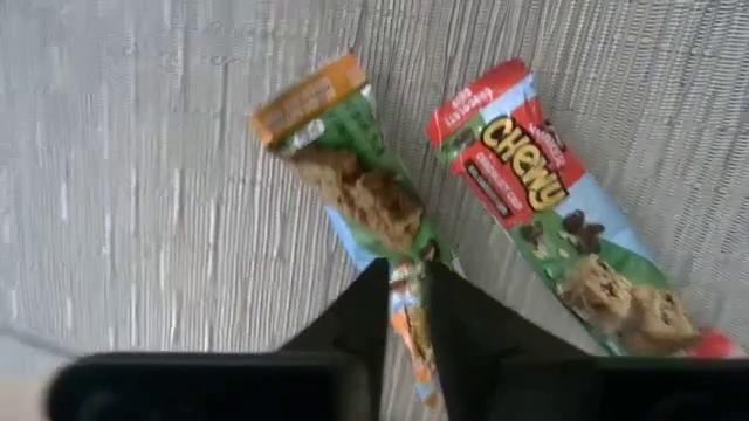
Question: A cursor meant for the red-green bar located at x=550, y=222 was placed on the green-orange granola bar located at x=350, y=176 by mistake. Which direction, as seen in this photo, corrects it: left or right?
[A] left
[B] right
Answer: [B]

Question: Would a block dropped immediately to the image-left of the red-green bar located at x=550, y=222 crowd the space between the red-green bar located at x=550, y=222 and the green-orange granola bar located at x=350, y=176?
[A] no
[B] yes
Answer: [B]

